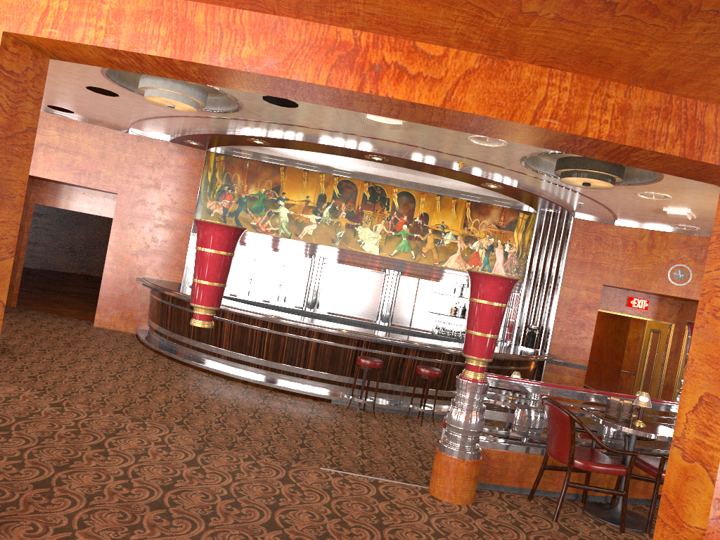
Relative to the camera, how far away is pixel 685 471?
233 centimetres

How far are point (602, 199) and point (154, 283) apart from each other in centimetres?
720

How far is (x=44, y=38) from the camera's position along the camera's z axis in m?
2.12

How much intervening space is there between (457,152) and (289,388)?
12.8 feet

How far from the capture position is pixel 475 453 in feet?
14.3

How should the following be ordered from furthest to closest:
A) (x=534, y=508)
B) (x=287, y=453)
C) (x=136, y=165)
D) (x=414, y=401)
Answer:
(x=136, y=165)
(x=414, y=401)
(x=287, y=453)
(x=534, y=508)

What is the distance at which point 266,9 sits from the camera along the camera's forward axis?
6.65 feet

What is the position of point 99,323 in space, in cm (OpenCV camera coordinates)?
(-474, 81, 1134)

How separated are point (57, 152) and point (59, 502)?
29.7 feet

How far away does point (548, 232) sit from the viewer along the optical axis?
452 inches

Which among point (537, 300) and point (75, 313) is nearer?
point (537, 300)

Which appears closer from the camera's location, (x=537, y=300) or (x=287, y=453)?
(x=287, y=453)

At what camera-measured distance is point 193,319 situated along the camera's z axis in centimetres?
446

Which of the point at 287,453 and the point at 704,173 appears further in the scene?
the point at 287,453

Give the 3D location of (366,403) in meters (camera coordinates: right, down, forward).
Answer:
(0.09, 1.74, 8.67)

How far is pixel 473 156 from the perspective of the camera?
8090 mm

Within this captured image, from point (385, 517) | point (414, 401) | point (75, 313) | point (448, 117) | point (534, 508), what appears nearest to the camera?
point (448, 117)

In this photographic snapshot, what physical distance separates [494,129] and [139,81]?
20.6ft

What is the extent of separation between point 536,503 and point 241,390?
4729 mm

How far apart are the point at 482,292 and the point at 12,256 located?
2948 millimetres

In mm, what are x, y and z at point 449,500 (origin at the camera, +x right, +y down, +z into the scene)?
(623, 1546, 4336)

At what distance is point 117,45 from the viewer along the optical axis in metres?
2.09

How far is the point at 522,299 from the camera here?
1157cm
